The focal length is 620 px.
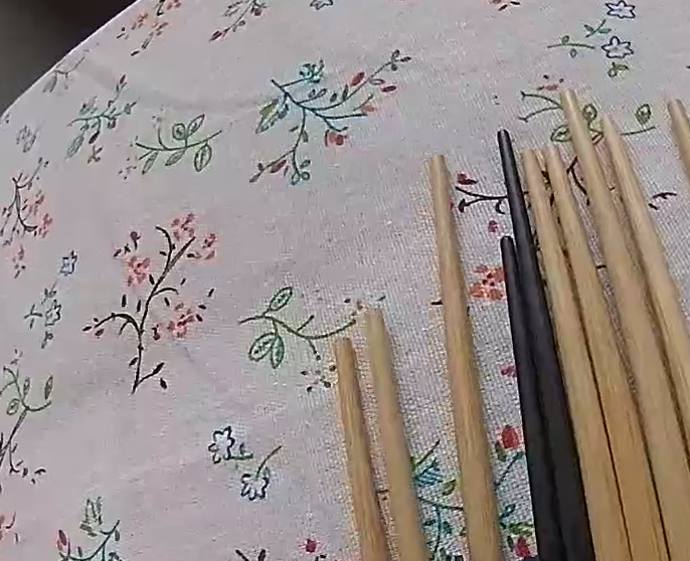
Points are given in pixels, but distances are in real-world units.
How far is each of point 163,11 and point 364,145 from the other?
14.6 centimetres

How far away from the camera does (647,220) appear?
13.2cm

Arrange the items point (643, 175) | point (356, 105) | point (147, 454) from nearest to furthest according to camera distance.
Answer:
point (643, 175) → point (147, 454) → point (356, 105)

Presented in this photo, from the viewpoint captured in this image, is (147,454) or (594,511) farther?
(147,454)

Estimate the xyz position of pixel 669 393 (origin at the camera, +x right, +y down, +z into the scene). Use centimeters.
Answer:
(6.6, 2.1, 11.2)

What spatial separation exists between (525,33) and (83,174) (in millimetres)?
168

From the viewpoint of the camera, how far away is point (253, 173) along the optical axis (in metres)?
0.189

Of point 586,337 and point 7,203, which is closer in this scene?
point 586,337

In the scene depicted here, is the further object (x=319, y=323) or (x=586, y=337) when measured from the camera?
(x=319, y=323)

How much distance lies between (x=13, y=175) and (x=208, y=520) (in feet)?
0.672

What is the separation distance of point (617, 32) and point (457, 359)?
111 mm

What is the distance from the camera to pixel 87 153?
236 mm

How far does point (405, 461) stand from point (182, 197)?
0.117 meters

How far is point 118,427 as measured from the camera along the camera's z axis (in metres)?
0.173

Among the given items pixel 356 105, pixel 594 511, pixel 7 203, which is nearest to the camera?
pixel 594 511

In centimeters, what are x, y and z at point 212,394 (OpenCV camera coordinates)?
(-3.6, 2.9, 16.3)

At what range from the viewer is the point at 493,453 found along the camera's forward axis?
0.125 meters

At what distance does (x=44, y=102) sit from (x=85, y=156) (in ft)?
0.241

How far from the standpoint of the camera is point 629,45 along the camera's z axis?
0.523 ft

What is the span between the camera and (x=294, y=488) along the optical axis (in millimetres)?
141

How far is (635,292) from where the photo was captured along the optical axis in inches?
4.92

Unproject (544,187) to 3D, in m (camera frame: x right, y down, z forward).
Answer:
(0.047, -0.024, 0.146)

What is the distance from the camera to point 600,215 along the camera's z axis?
13.7cm
